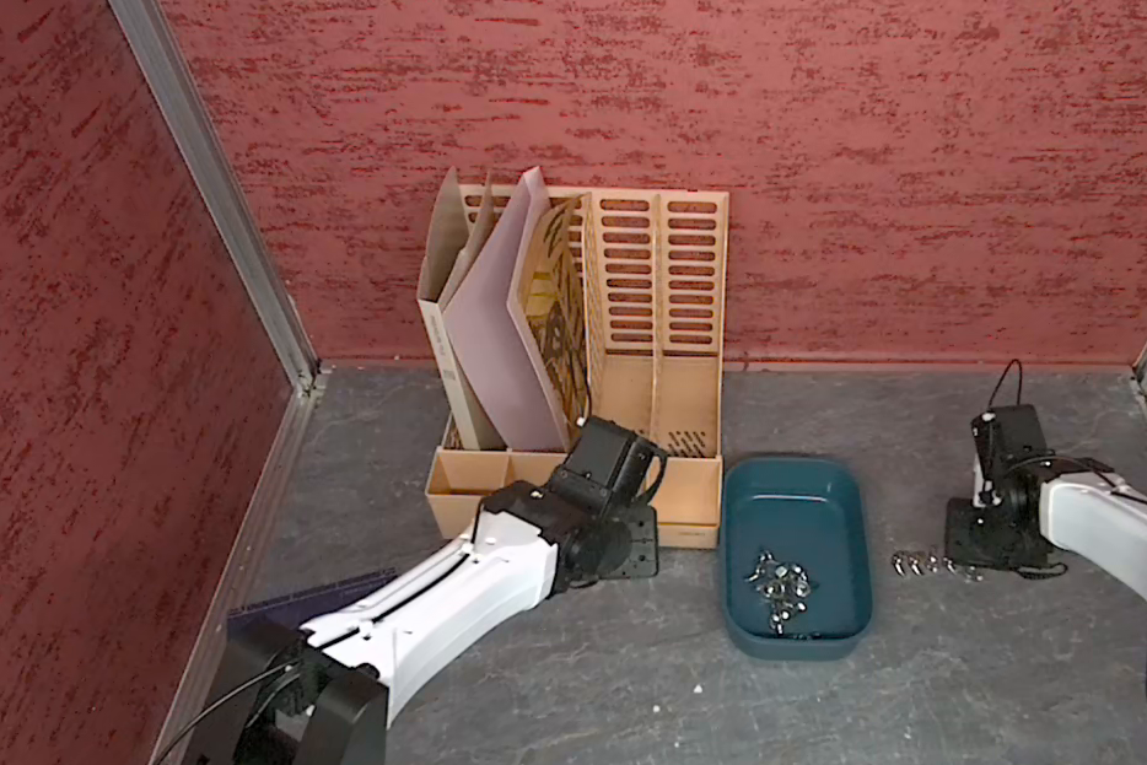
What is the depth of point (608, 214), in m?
1.067
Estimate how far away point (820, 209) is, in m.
1.073
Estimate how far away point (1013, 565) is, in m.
0.915
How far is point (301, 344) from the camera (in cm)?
122.3
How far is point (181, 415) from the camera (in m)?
0.981
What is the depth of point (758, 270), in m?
1.140
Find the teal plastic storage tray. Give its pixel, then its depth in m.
(796, 532), 1.045 m
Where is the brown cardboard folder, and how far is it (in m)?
(458, 219), 1.054 m
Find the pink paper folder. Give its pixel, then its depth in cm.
(523, 404), 104.1 cm
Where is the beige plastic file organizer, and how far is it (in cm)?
(657, 257), 111.4 cm
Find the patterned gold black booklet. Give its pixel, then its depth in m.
(560, 281), 1.070 m
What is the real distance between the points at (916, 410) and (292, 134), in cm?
83.4
